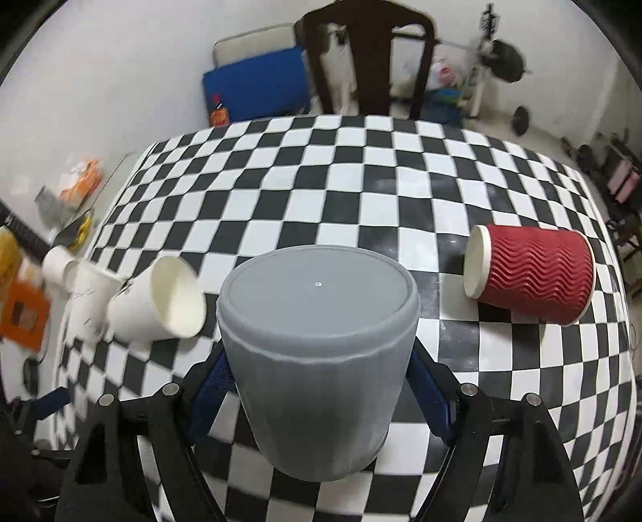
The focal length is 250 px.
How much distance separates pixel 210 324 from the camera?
0.654 ft

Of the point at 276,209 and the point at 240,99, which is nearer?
the point at 276,209

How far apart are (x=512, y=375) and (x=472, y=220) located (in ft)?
0.501

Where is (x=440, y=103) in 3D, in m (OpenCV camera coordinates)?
(0.807, -1.125, 1.212)

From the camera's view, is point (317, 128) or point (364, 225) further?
point (317, 128)

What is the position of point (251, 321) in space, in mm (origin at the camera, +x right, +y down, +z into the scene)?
(-21, 15, 73)

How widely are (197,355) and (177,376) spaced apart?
30 mm

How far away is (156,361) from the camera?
18.8 centimetres

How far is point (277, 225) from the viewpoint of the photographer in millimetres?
235

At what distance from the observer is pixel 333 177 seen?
0.255 m

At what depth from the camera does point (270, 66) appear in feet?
2.286

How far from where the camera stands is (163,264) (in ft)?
0.561

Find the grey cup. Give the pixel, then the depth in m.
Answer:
(317,345), 0.065 m

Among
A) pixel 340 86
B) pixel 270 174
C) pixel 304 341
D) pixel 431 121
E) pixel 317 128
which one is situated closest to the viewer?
pixel 304 341

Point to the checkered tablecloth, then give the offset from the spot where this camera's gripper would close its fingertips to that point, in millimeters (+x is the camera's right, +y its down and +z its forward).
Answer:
(360, 200), offset (40, -108, 107)

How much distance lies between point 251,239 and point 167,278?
3.50 inches

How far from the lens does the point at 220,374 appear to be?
8.5cm

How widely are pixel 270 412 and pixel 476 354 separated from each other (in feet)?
0.538

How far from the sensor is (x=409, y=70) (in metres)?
1.191
